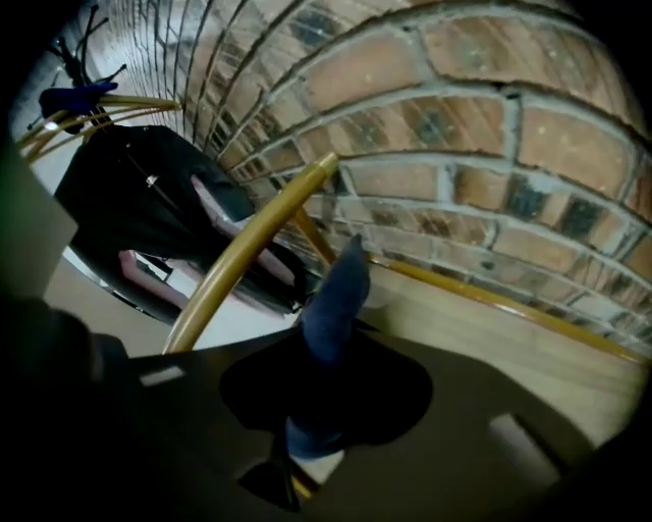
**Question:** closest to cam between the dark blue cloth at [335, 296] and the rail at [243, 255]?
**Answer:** the dark blue cloth

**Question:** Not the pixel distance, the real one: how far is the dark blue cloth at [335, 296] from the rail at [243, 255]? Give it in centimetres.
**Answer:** about 8.9 cm

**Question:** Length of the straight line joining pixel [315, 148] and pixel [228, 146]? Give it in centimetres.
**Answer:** about 28.0 cm

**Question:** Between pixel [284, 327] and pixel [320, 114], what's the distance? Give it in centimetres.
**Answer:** about 108.4 cm

